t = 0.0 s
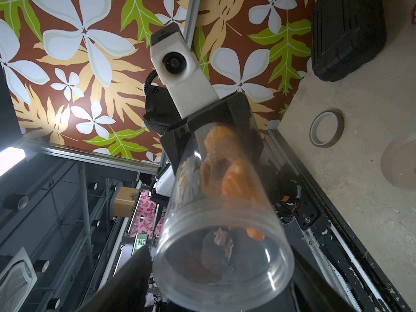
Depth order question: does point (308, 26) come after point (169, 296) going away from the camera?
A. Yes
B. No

A

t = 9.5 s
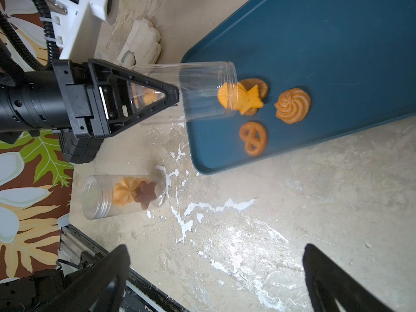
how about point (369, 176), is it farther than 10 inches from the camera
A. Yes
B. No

B

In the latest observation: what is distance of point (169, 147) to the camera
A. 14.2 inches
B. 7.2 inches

A

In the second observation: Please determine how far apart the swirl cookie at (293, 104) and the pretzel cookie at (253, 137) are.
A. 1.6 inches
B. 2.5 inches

B

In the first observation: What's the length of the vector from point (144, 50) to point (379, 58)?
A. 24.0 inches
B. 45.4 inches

A

